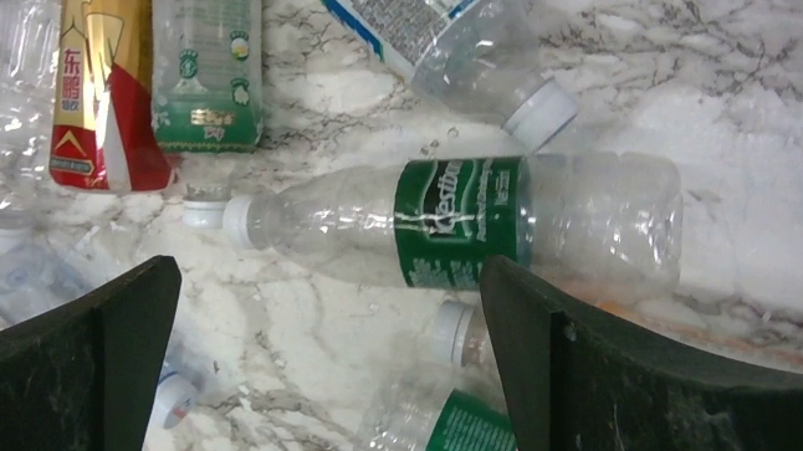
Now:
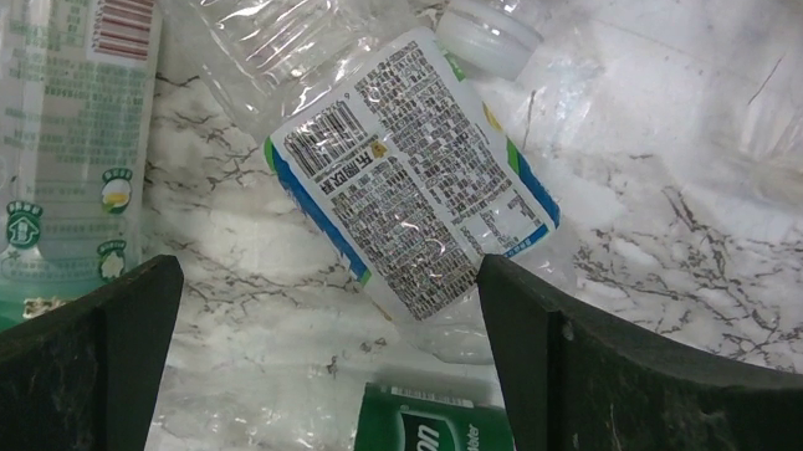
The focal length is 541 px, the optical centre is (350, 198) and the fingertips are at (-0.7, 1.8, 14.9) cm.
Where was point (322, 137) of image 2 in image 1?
out of view
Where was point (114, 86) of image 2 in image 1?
out of view
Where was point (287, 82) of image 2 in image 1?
out of view
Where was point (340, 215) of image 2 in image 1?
[357, 8]
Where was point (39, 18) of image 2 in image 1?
out of view
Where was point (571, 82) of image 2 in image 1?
out of view
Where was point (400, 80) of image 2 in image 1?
out of view
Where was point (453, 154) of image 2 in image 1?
out of view
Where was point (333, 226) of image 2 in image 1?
[354, 19]
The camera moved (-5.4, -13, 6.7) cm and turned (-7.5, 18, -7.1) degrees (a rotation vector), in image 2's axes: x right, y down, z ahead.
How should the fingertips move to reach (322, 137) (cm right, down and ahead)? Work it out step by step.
Same point in image 1: out of view, so can't triangulate
Depth ≈ 15.1 cm
Right of the camera = (x - centre x) * depth / focal length = (322 - 350) * 15.1 / 541 = -0.8 cm
Down from the camera = (y - centre y) * depth / focal length = (137 - 198) * 15.1 / 541 = -1.7 cm
Offset = (right, down, depth) - fingertips = (-0.8, -1.7, 15.1) - (-0.7, 1.8, 14.9) = (-0.1, -3.5, 0.2) cm
Between the fingers? no
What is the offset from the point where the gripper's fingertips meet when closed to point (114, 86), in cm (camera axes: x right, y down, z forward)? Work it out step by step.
Same point in image 1: out of view, so can't triangulate
Depth ≈ 17.6 cm
Right of the camera = (x - centre x) * depth / focal length = (114 - 350) * 17.6 / 541 = -7.7 cm
Down from the camera = (y - centre y) * depth / focal length = (86 - 198) * 17.6 / 541 = -3.6 cm
Offset = (right, down, depth) - fingertips = (-7.7, -3.6, 17.6) - (-0.7, 1.8, 14.9) = (-7.0, -5.4, 2.7) cm
Between the fingers? no
